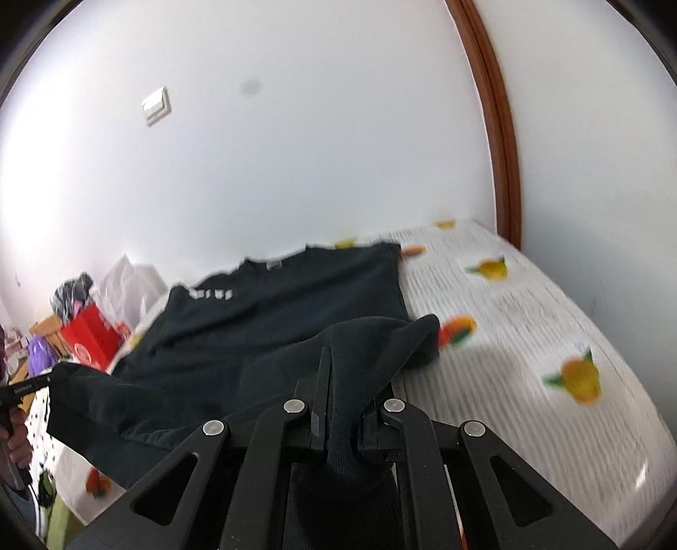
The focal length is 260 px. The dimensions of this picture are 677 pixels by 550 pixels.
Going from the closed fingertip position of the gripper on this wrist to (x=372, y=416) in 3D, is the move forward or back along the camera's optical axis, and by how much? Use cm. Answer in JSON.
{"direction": "back", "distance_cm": 4.8}

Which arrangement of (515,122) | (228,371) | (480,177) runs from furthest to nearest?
(480,177) → (515,122) → (228,371)

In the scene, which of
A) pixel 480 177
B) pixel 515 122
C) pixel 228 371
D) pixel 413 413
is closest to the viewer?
pixel 413 413

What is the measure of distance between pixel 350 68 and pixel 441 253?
46.6 centimetres

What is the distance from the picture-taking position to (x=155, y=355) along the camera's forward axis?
35.1cm

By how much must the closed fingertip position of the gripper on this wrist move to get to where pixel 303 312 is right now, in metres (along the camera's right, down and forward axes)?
(-0.061, -0.001, 0.242)

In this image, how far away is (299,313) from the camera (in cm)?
37.2

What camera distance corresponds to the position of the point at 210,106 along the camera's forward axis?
453mm

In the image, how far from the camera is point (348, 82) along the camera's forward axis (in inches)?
17.89

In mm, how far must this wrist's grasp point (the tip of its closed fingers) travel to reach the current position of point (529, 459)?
191

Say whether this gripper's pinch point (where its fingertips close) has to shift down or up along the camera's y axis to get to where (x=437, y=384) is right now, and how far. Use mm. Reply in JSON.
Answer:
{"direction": "down", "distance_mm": 67}

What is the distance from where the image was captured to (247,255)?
0.63 m

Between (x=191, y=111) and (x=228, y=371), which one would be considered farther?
(x=191, y=111)

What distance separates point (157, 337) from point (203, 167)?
41.1 centimetres

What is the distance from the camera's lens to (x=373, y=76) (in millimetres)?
448

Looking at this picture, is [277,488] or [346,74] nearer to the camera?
[277,488]

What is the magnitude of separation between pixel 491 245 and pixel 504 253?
0.04 metres

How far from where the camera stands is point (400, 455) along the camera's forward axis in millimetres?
61

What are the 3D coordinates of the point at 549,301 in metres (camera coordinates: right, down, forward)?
(0.293, 0.021, 0.291)

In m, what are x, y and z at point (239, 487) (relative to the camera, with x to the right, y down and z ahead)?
(-0.025, 0.046, 0.044)

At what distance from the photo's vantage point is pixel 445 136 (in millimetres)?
514

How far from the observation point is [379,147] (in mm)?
530

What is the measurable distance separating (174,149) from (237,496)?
0.73 m

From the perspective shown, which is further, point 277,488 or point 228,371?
point 228,371

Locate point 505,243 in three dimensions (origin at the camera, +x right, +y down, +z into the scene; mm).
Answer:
(327, -89, 457)

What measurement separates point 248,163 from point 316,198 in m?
0.18

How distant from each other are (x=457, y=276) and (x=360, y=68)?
19.77 inches
